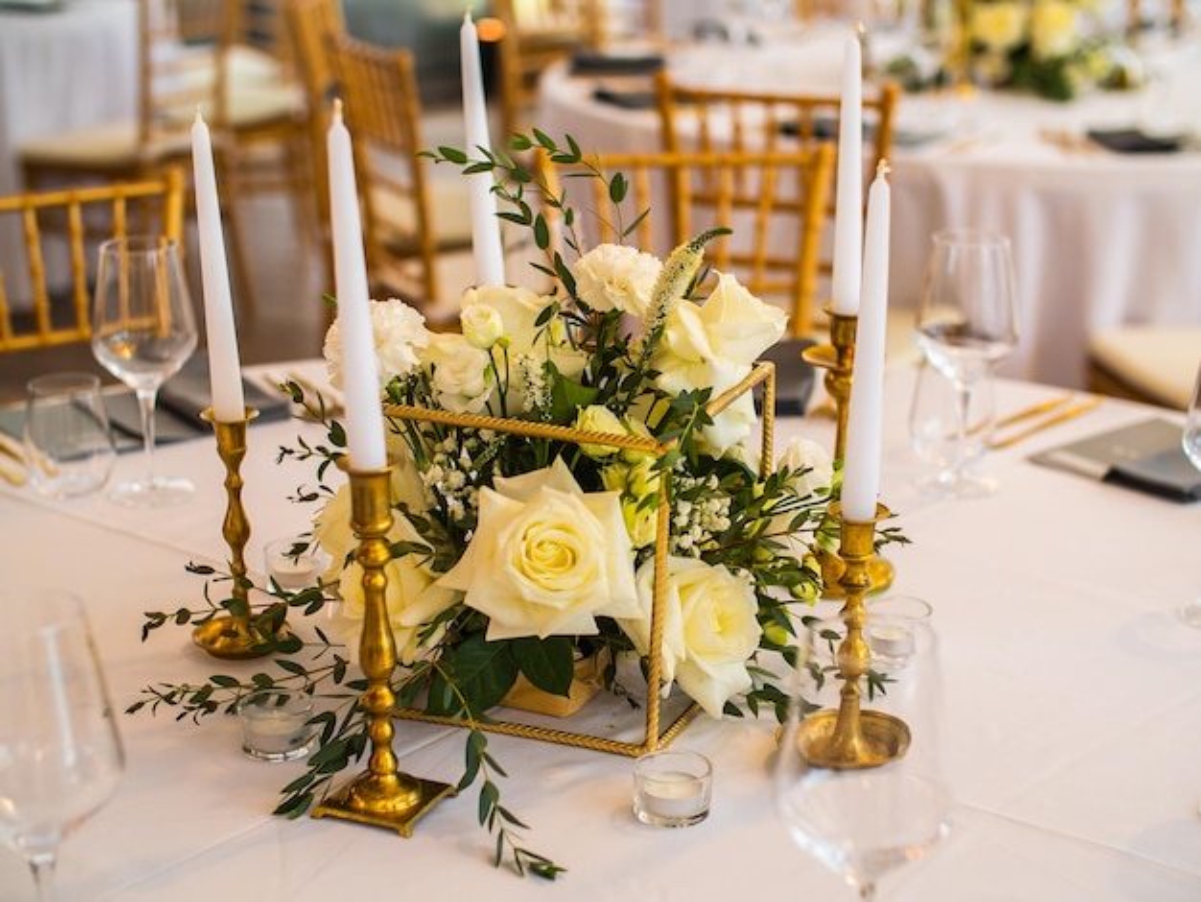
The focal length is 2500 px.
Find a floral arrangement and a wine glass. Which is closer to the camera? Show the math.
Floral arrangement: at (557, 501), depth: about 154.0 cm
Wine glass: at (144, 340), depth: about 209.1 cm
Compare the depths: 154.0 < 209.1
Answer: floral arrangement
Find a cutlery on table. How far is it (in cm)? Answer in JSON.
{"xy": [1046, 421], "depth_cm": 221.1}
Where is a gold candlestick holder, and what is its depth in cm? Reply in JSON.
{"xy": [378, 666], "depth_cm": 151.2}
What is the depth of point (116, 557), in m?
1.929
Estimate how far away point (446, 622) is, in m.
1.591
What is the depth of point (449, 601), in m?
1.596
